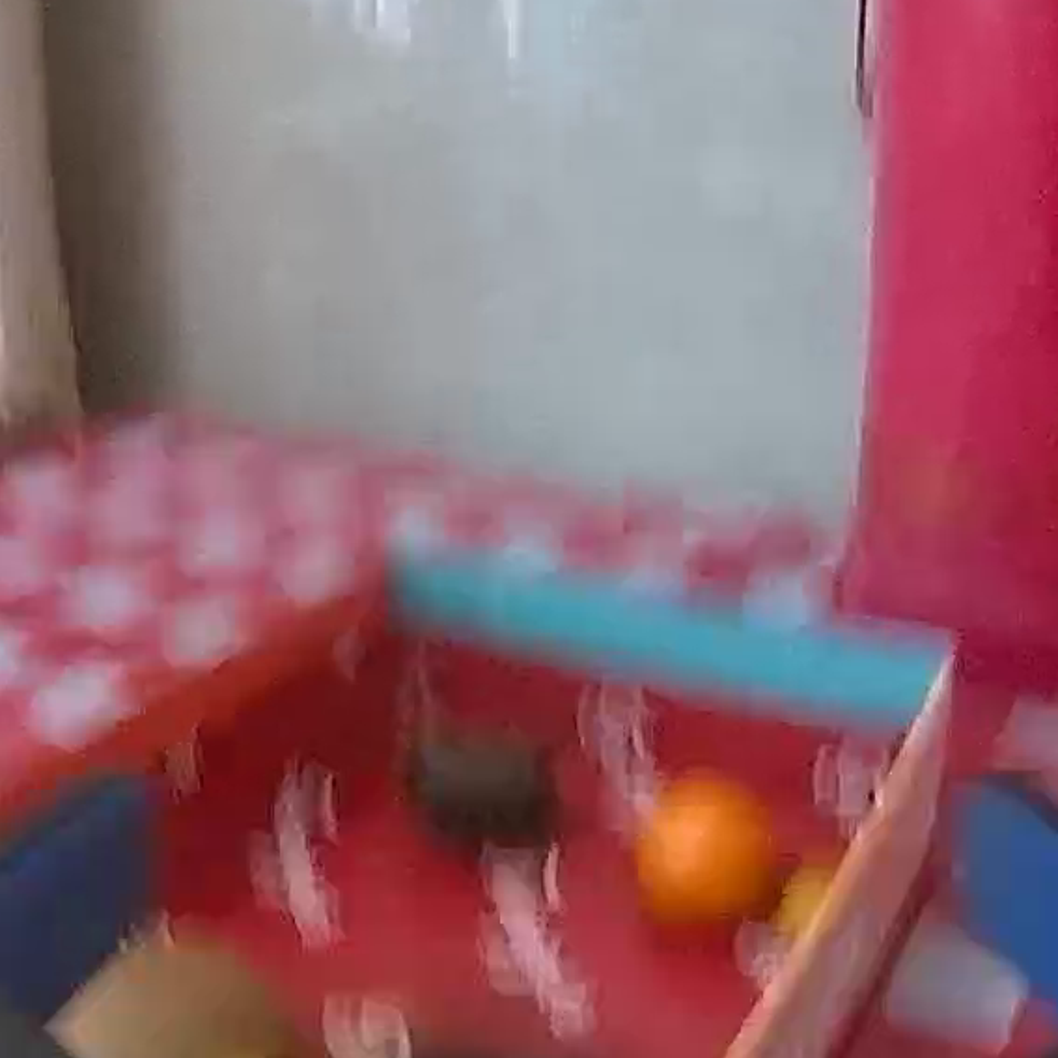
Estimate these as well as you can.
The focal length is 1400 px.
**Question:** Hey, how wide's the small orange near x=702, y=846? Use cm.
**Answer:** About 3.3 centimeters

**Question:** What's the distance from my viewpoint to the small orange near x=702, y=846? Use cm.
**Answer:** About 30.3 centimeters

